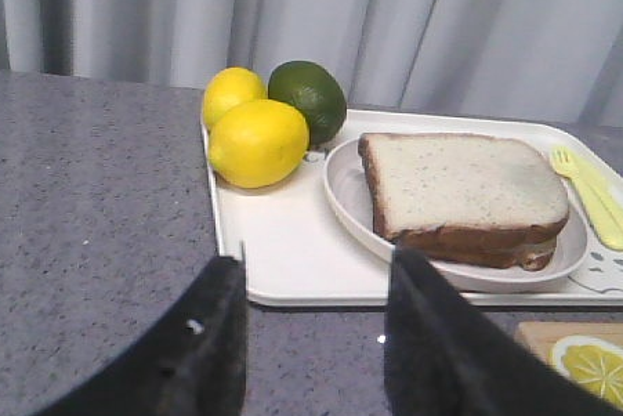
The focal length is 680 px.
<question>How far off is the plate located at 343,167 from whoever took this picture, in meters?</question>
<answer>about 0.543 meters</answer>
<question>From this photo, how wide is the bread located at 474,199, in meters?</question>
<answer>about 0.134 meters</answer>
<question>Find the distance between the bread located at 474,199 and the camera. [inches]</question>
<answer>about 18.0 inches</answer>
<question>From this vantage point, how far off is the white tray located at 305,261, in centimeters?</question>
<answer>about 44.2 centimeters</answer>
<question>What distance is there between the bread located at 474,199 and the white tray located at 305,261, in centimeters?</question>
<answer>about 12.1 centimeters</answer>
